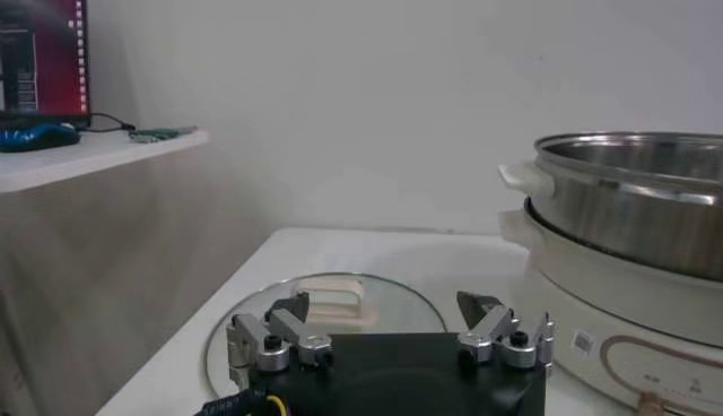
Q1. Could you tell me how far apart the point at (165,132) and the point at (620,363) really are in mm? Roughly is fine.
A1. They're about 637 mm apart.

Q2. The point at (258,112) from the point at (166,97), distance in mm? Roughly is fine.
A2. The distance is about 194 mm.

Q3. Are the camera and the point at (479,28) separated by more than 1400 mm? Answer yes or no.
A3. no

